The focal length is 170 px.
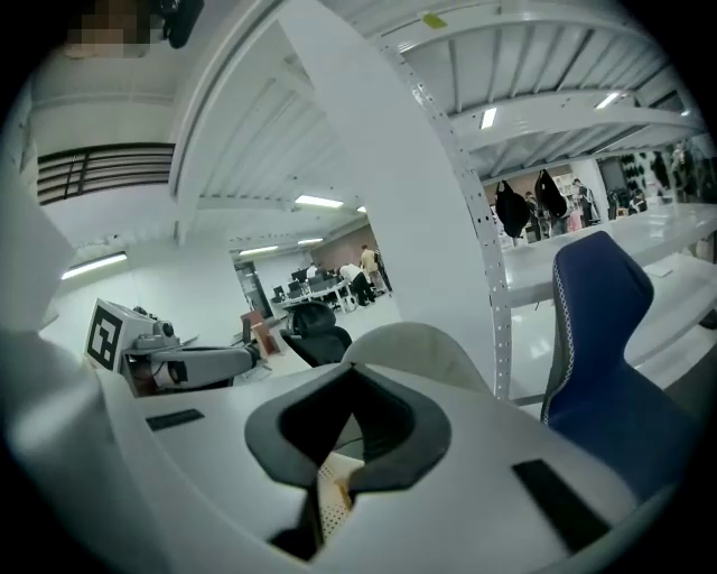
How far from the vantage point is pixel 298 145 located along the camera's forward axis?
171.2cm

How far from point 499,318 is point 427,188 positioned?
39.0cm

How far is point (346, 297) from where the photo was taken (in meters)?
4.405

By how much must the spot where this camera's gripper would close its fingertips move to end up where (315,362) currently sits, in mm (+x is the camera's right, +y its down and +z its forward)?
(-253, 448, 873)

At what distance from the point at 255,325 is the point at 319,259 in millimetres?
2638

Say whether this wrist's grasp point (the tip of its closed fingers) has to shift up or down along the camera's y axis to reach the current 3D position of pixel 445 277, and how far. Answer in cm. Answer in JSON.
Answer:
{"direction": "up", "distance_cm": 6.3}

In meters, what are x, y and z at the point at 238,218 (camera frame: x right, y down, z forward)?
(-2.309, -1.246, 2.777)

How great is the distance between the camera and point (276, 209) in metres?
2.864

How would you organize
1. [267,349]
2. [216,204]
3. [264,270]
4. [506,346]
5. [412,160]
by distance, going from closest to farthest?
[412,160]
[506,346]
[216,204]
[267,349]
[264,270]

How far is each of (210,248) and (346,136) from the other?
3673mm

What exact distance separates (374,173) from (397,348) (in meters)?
0.387

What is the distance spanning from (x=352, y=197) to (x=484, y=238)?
4048 mm

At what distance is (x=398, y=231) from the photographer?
1.190ft

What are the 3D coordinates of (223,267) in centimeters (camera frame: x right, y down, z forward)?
(-266.7, -29.6, 286.4)

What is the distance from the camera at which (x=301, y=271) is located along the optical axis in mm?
4893

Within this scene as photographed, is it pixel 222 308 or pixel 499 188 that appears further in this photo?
pixel 222 308

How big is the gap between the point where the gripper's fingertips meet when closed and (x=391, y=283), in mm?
317

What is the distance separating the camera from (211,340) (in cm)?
237.3

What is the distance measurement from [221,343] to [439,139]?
3.757 meters

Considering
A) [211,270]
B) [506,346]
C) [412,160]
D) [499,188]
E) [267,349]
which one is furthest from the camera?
[267,349]

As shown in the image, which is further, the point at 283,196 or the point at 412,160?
the point at 283,196

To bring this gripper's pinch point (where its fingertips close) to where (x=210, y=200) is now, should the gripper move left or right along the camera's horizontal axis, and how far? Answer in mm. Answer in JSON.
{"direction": "left", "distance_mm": 2084}

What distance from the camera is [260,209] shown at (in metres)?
2.589

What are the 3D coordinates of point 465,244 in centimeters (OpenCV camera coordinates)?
(21.8, -7.5, 30.3)

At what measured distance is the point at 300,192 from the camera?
2936 millimetres

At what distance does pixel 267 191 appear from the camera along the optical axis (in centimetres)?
243.9

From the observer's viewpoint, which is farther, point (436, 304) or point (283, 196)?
point (283, 196)
